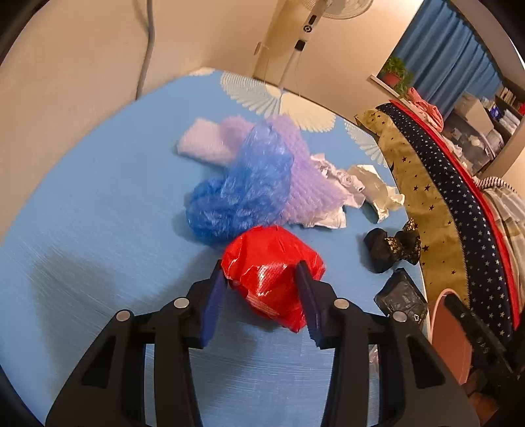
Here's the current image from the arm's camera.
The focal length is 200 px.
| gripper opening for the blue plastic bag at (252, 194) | 0.05 m |
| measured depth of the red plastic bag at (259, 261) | 0.12 m |
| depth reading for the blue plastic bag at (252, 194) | 0.14 m |
